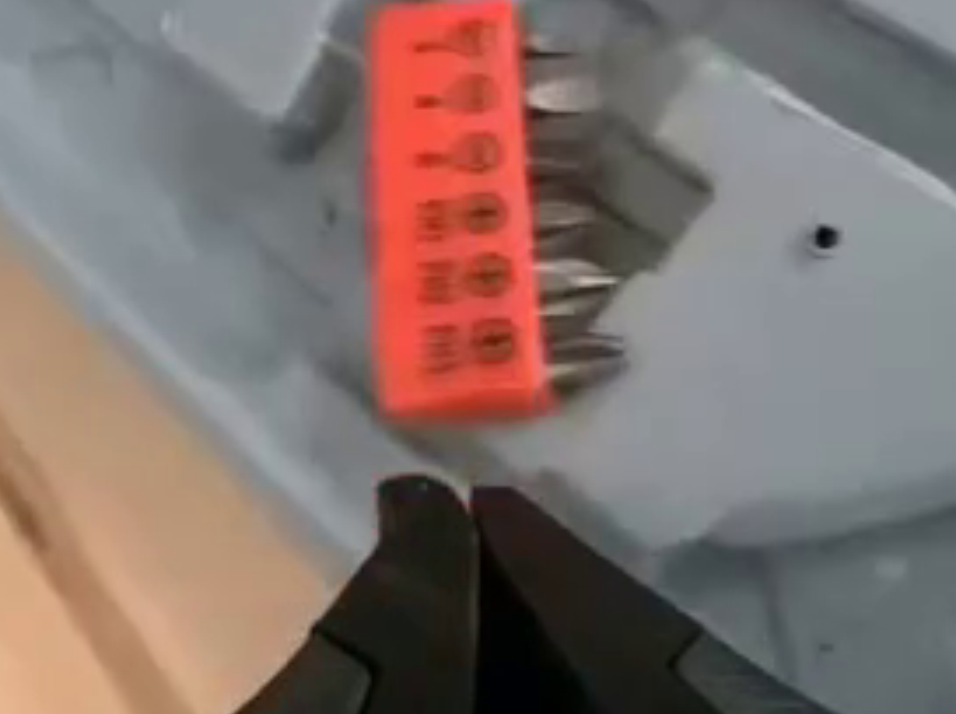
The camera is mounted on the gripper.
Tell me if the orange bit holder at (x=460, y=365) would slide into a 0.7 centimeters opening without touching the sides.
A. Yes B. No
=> B
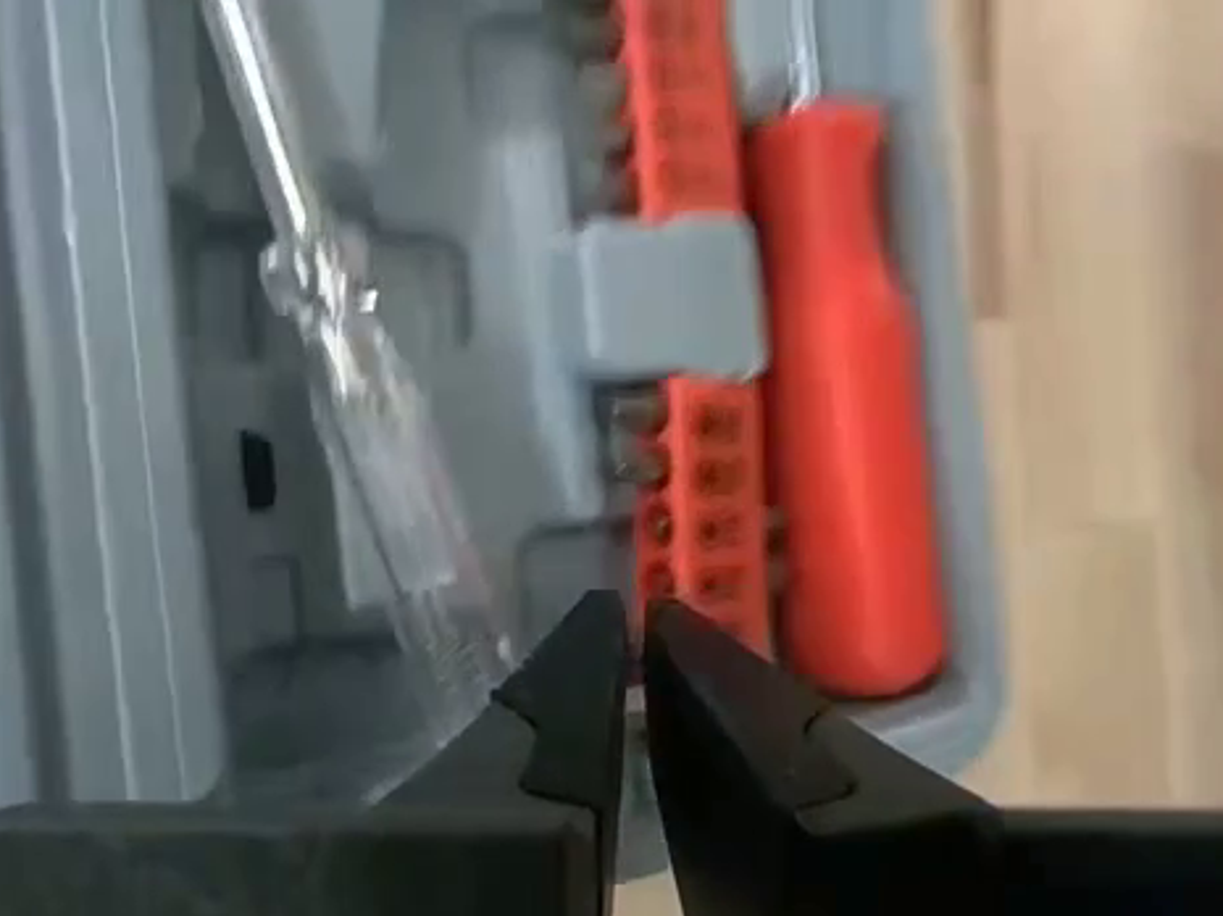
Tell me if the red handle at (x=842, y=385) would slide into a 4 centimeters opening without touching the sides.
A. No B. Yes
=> B
